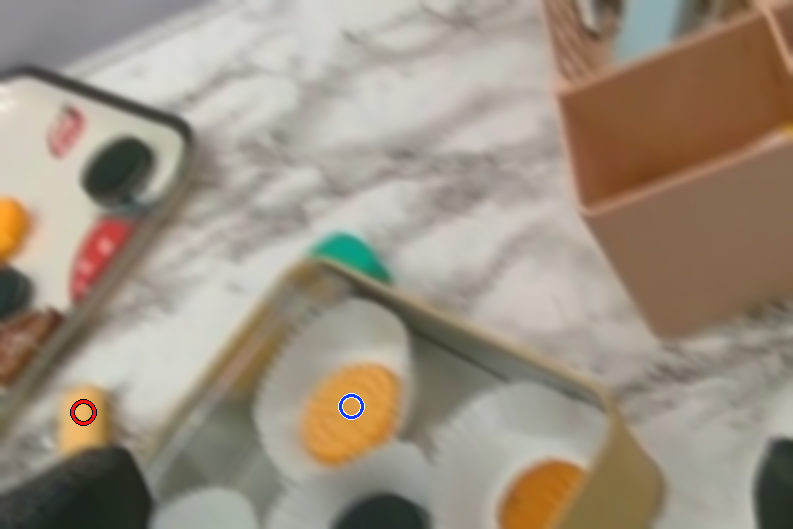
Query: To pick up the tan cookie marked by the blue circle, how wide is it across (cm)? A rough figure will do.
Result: roughly 5 centimeters
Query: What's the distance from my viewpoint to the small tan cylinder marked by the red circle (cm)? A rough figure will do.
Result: roughly 54 centimeters
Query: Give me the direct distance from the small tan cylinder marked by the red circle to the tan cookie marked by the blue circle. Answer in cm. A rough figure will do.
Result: roughly 16 centimeters
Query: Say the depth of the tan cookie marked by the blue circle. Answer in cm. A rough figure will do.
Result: roughly 46 centimeters
